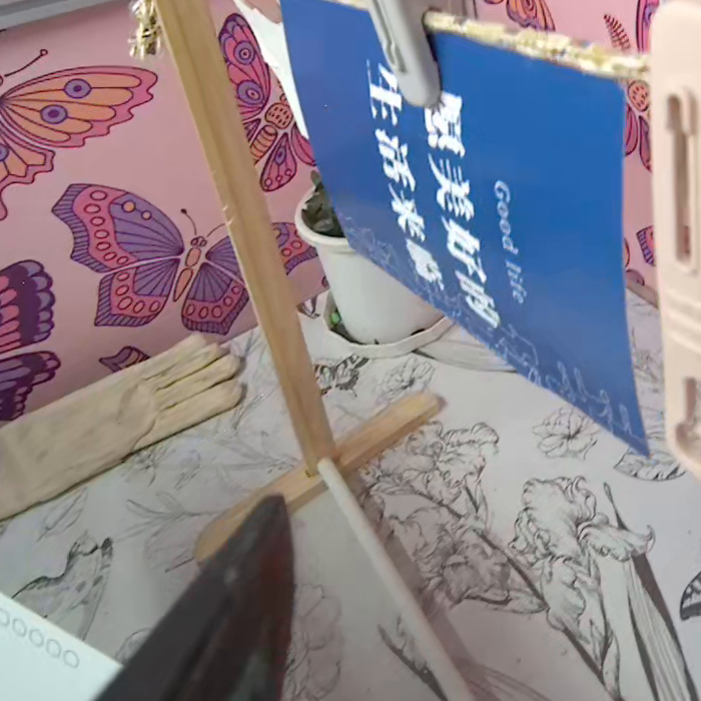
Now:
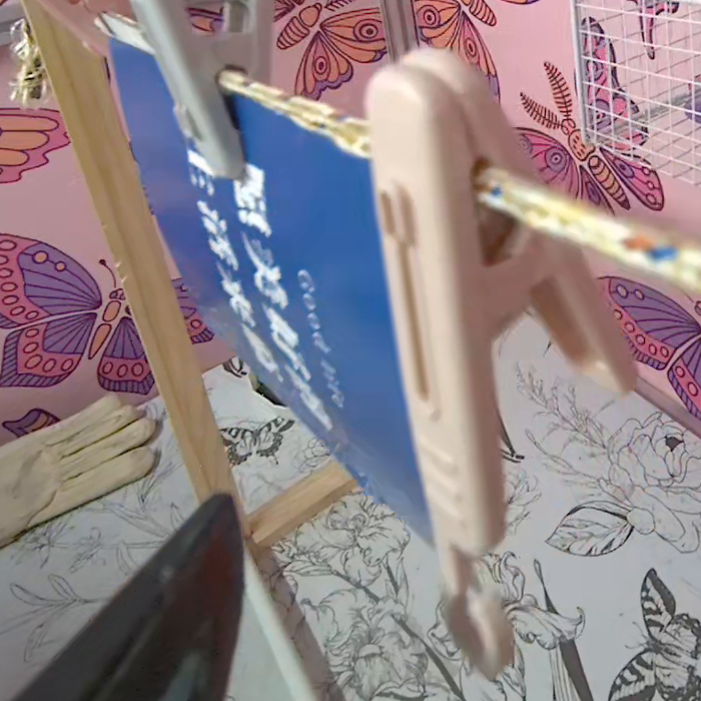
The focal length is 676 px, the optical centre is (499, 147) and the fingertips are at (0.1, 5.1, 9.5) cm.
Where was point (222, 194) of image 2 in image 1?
[409, 122]
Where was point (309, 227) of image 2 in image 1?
[512, 145]
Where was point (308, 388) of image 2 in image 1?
[481, 289]
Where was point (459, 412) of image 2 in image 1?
out of view
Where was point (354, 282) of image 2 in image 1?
[562, 187]
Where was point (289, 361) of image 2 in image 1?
[463, 266]
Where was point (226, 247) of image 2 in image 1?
[404, 170]
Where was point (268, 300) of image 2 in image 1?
[450, 214]
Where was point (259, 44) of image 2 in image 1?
out of view
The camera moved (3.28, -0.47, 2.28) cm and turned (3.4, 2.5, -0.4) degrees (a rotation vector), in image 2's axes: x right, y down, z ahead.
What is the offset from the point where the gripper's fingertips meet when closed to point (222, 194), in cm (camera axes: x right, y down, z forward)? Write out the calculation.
Match in image 1: (409, 122)
Lens distortion: small
Corrected for the turn = (409, 122) rotated by (-3.4, -2.5, 0.4) degrees = (379, 161)
Disparity in x = 379 - 222 = 157 px
Pixels from centre = 379 - 499 = -120 px
Depth = (focal length * move right - pixels from centre * move ahead) / disparity = (676 * 3.28 - (-120) * 2.28) / 157 = (2217.28 - (-273.6)) / 157 = 2490.88 / 157 = 15.9 cm
Right of the camera = (x - centre x) * depth / focal length = (222 - 499) * 15.9 / 676 = -6.5 cm
Down from the camera = (y - centre y) * depth / focal length = (194 - 147) * 15.9 / 676 = 1.1 cm
From the fingertips = (right, down, depth) - fingertips = (-6.5, 1.1, 15.9) - (0.1, 5.1, 9.5) = (-6.6, -4.0, 6.4) cm
Would closing now pinch that exact spot? no
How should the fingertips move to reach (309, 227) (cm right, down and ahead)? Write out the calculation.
Match in image 1: (512, 145)
Lens distortion: small
Corrected for the turn = (512, 145) rotated by (-3.4, -2.5, 0.4) degrees = (482, 185)
Disparity in x = 482 - 309 = 173 px
Pixels from centre = 482 - 499 = -17 px
Depth = (focal length * move right - pixels from centre * move ahead) / disparity = (676 * 3.28 - (-17) * 2.28) / 173 = (2217.28 - (-38.76)) / 173 = 2256.04 / 173 = 13.0 cm
Right of the camera ~ -3.7 cm
Down from the camera ~ 1.4 cm
From the fingertips = (right, down, depth) - fingertips = (-3.7, 1.4, 13.0) - (0.1, 5.1, 9.5) = (-3.8, -3.7, 3.5) cm
Would closing now pinch that exact spot? no
